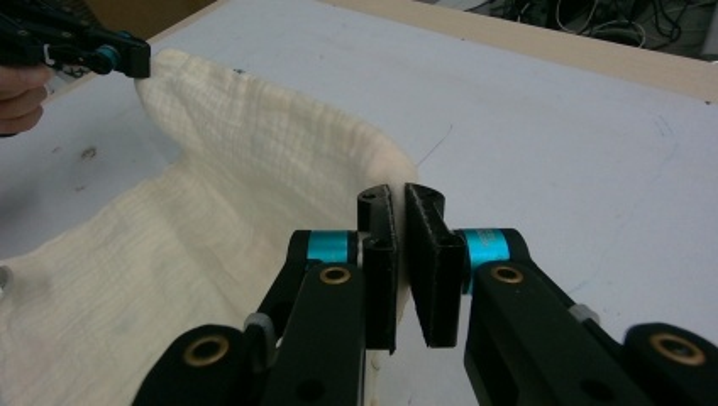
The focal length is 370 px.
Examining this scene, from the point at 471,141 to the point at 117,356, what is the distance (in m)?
0.28

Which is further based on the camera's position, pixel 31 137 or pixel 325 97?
pixel 31 137

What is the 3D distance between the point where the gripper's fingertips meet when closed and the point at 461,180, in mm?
156

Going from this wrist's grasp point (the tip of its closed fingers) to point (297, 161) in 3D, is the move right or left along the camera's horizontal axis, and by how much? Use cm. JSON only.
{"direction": "left", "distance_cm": 4.3}

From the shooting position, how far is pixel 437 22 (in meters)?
0.40

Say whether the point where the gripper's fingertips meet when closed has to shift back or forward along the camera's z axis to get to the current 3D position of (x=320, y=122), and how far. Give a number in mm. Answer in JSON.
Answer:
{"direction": "forward", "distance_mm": 75}

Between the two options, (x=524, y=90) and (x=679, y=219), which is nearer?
(x=679, y=219)

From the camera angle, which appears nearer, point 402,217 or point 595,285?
point 402,217

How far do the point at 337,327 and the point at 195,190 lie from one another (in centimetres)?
28.2

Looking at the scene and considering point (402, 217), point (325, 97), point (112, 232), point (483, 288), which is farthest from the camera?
point (325, 97)

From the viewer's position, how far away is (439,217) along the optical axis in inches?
3.54

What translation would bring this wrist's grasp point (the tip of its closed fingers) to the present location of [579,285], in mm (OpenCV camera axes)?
(108, 37, 81)

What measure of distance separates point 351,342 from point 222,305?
20.1 centimetres

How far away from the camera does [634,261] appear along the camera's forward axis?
0.641 feet

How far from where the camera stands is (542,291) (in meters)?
0.07

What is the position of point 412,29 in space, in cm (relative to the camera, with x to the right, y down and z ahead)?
(5.8, -18.8, 39.8)

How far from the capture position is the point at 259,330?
0.06 m

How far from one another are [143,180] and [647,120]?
1.328ft

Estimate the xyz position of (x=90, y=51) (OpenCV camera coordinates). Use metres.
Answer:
(-0.188, -0.106, 0.256)

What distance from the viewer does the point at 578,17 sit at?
1.41 m

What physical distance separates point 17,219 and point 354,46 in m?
0.36

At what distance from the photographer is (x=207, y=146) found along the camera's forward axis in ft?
0.85

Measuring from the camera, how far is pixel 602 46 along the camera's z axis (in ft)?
1.04

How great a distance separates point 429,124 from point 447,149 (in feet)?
0.11

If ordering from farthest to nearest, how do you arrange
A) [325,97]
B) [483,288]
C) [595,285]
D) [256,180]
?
1. [325,97]
2. [256,180]
3. [595,285]
4. [483,288]

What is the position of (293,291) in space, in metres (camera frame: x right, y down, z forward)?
(-0.013, 0.018, 0.075)

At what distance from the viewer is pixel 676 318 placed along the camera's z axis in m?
0.17
